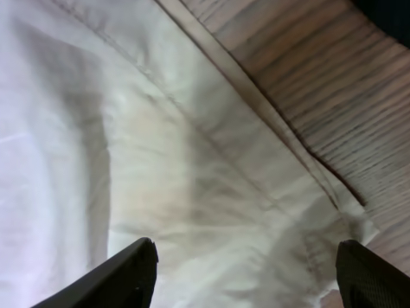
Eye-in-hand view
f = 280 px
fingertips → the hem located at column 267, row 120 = 83 mm
